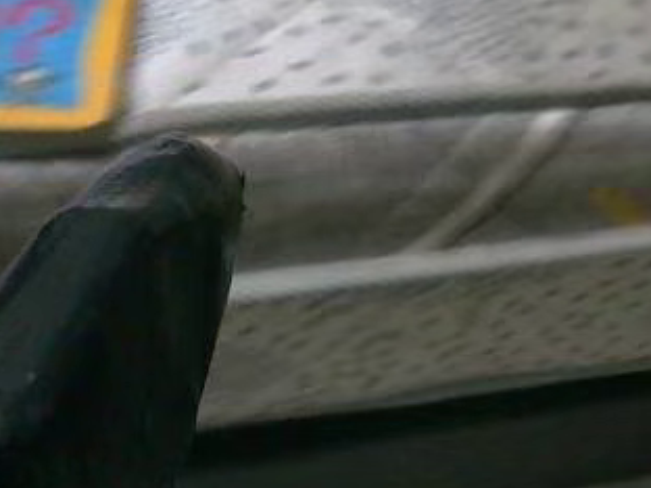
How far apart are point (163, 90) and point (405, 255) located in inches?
4.68

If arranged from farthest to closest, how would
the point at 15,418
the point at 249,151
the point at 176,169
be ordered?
the point at 249,151, the point at 176,169, the point at 15,418

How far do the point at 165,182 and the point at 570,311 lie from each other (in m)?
0.36

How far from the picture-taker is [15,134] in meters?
0.32

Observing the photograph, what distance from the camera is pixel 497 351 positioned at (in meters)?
0.44

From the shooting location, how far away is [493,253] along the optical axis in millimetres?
366

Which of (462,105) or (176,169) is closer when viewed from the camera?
(176,169)

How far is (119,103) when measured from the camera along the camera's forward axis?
0.33 m

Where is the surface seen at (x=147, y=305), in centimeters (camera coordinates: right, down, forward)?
(-1.4, 0.5, 7.4)

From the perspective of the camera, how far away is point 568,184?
0.35 m

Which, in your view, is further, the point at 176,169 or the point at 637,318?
the point at 637,318

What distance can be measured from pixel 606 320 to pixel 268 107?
207mm

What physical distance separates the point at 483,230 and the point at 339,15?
11.3 cm

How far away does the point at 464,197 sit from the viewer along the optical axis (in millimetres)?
348

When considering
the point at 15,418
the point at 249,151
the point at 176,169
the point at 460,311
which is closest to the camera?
the point at 15,418

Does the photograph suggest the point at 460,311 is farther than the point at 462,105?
Yes

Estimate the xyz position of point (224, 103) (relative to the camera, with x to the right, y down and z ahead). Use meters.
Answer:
(-0.039, -0.055, 0.336)

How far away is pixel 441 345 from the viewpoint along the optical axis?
42.5 centimetres

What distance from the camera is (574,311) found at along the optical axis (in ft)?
1.35

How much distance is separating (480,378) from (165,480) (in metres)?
0.39

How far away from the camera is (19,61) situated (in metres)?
0.34

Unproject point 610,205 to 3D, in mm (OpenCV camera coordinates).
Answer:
(124, -16, 358)

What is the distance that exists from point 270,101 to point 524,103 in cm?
10.3
